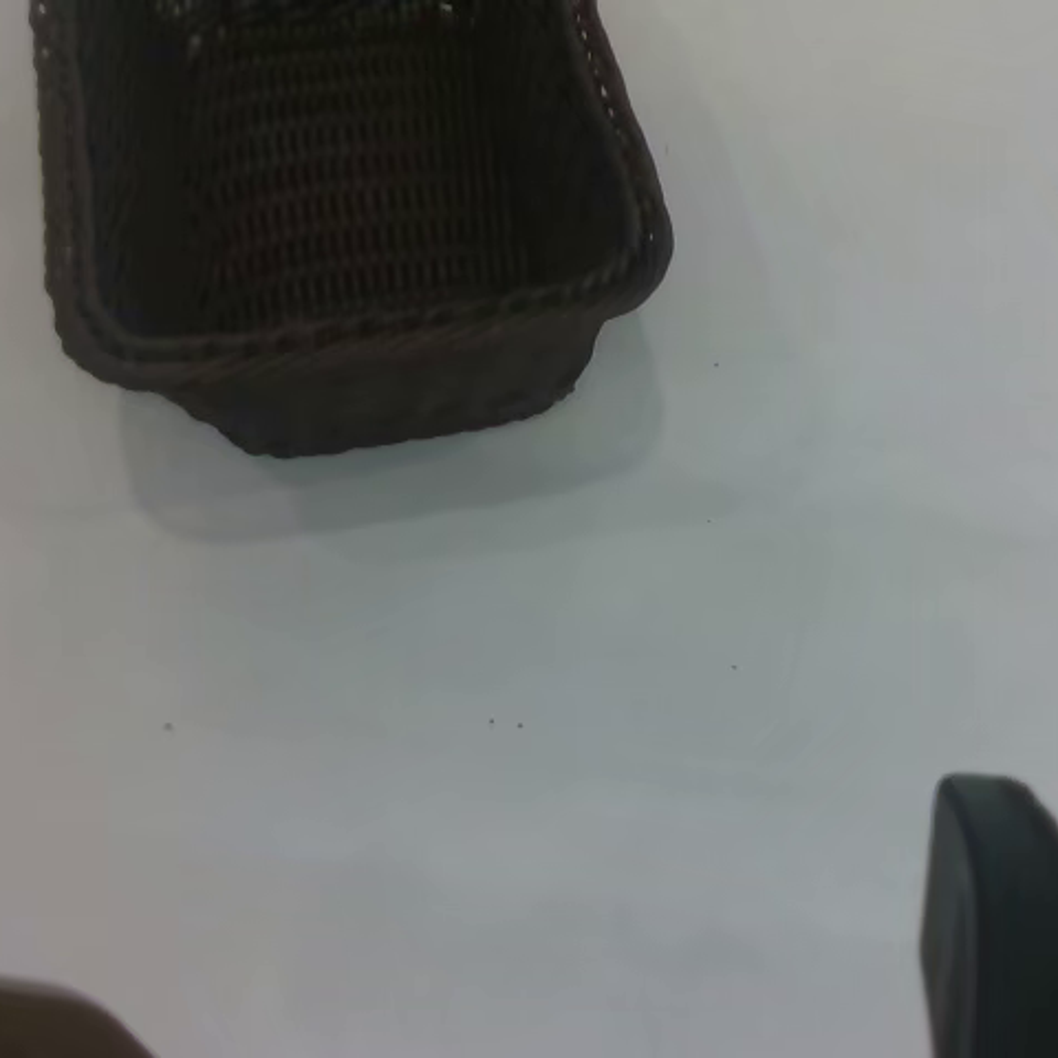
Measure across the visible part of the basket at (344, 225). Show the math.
Physical size ≈ 19.7 cm
Opposite edges: (47, 228), (668, 228)
Size in pixels = 668 - 47 = 621 px
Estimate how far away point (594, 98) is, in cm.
45.5
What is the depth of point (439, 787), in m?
0.449
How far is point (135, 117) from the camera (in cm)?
50.7
